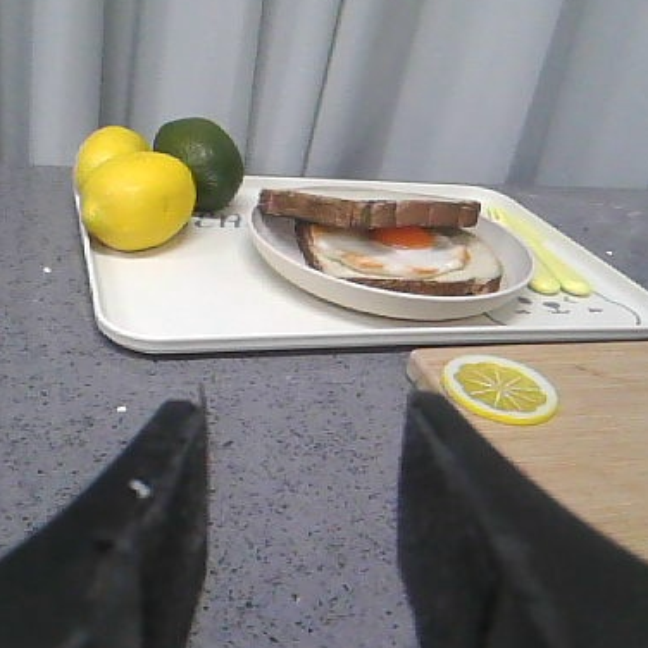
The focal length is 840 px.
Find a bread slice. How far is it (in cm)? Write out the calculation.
Location: (309, 205)
Edge pixels: (258, 205), (479, 218)
Apparent span = sqrt((479 - 258)**2 + (218 - 205)**2) = 221 px
Physical span ~ 15.5 cm
Depth = focal length * physical span / apparent span = 840 * 15.5 / 221 = 58.9 cm
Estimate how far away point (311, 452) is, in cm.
38.9
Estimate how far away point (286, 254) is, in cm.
56.3
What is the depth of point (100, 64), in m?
0.704
